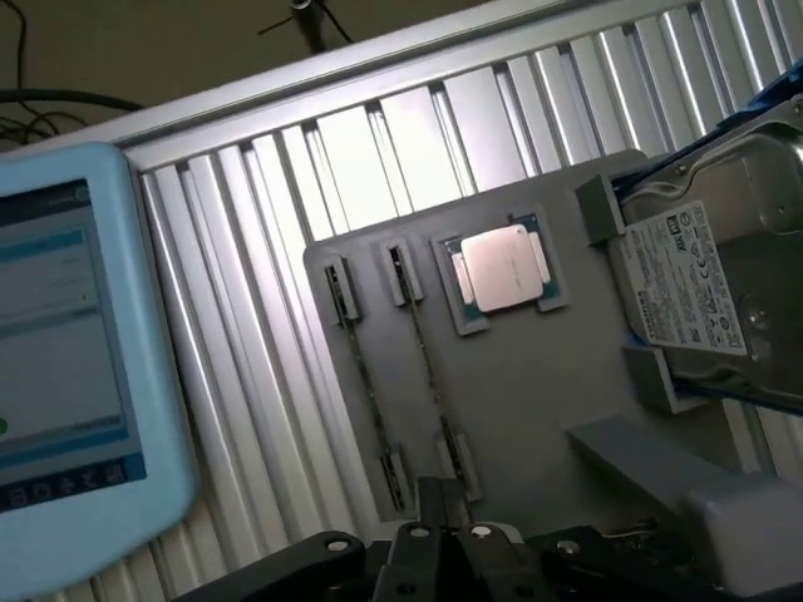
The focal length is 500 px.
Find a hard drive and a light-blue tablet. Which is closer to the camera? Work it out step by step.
Hard drive: at (707, 260), depth ≈ 19.0 cm
Light-blue tablet: at (98, 473), depth ≈ 25.9 cm
Compare the depths: 19.0 < 25.9
Closer: hard drive
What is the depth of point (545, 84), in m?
0.293
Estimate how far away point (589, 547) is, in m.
0.100
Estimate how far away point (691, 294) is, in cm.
20.7
